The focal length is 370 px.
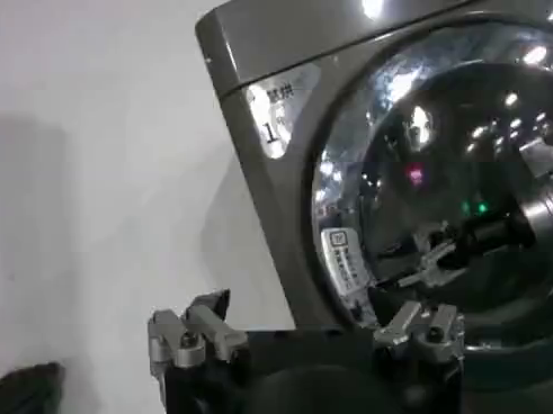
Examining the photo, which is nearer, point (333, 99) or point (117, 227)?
point (333, 99)

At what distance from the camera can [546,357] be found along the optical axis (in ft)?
1.957

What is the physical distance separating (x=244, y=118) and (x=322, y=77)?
0.142m

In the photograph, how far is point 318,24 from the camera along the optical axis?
601 mm

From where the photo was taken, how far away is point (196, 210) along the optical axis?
4.243ft

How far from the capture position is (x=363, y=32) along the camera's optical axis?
1.958 feet

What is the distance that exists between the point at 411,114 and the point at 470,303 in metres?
0.332

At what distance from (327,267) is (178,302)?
827 millimetres

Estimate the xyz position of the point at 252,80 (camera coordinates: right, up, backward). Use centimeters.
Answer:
(-3.8, 20.5, -60.4)

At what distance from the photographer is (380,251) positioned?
621 millimetres

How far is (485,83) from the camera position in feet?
1.974

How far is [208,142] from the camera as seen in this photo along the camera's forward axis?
51.51 inches

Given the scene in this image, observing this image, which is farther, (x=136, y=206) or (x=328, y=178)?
(x=136, y=206)

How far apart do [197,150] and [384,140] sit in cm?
83.6

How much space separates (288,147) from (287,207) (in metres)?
0.096

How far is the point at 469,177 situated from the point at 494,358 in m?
0.303

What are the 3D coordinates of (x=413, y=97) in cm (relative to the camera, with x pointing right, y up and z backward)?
(22.5, 17.9, -60.3)

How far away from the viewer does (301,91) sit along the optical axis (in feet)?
1.975

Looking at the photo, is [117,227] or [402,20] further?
[117,227]

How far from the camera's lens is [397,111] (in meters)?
0.605

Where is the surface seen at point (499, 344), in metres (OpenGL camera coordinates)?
(0.368, -0.227, -0.596)
